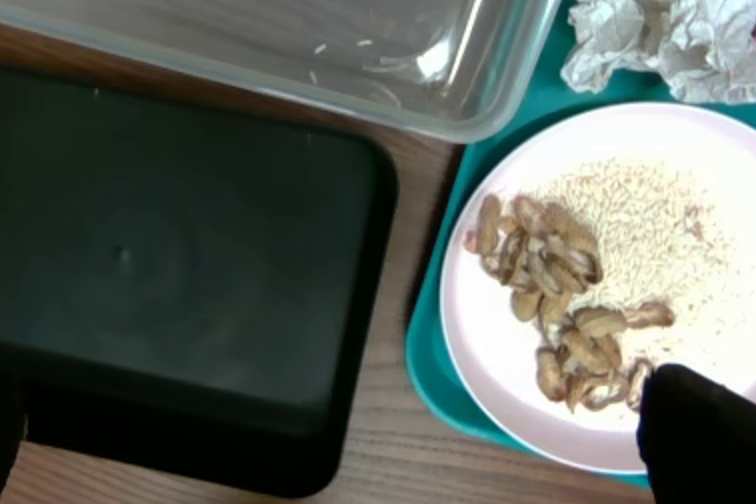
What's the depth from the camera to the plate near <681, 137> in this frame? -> 30 centimetres
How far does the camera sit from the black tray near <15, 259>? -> 35 centimetres
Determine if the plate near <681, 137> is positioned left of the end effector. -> No
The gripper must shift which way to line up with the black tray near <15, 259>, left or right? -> Left
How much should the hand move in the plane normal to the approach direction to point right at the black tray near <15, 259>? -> 17 centimetres to the left, 13 centimetres down
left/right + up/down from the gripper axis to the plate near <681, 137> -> 16 centimetres to the right, 5 centimetres down
